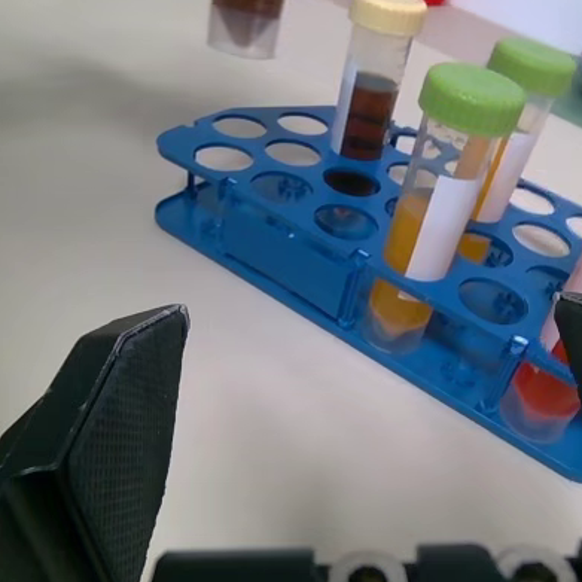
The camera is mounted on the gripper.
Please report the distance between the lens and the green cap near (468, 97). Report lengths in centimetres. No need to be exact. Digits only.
19
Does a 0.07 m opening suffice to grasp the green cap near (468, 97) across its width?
Yes.
